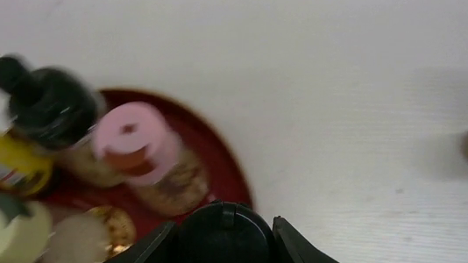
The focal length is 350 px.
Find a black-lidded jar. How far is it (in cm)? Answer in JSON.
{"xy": [54, 111], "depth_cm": 23.1}
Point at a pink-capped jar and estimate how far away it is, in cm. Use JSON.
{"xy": [134, 140], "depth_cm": 21.9}
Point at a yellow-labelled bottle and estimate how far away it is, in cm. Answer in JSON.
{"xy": [3, 161], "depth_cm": 27.8}
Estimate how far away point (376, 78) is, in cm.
32.8
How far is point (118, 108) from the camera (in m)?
0.229
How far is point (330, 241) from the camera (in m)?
0.290
